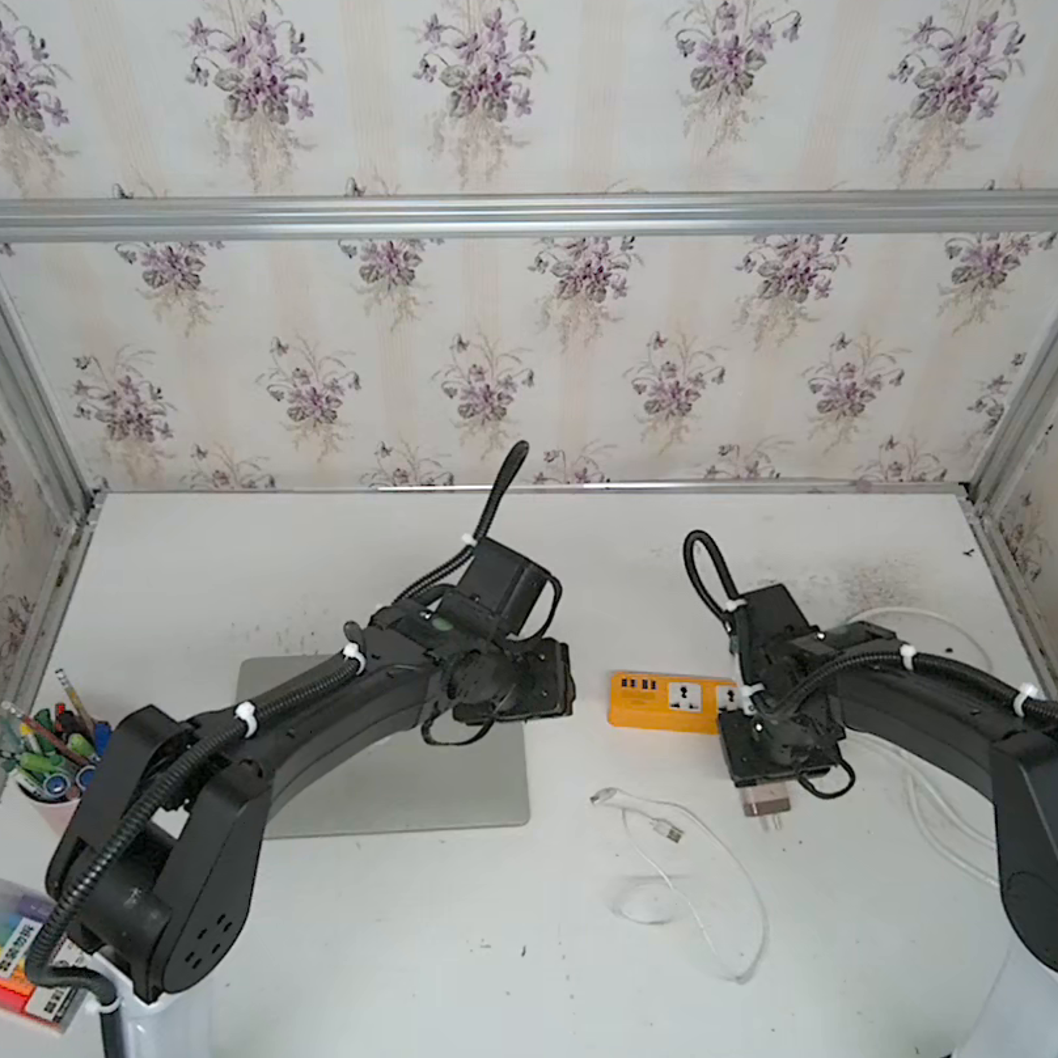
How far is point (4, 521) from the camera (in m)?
1.099
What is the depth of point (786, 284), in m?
1.067
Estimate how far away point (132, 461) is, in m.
1.210
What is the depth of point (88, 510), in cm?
122.3
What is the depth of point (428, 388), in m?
1.149
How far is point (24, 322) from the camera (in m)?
1.054
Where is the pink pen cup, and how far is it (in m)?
(53, 753), 0.868 m
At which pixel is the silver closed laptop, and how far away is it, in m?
(482, 784), 0.957 m
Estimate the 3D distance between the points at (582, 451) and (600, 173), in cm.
35.7
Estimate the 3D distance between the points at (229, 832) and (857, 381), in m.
0.965
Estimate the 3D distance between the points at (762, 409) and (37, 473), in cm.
89.4
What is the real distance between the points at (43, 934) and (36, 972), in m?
0.026
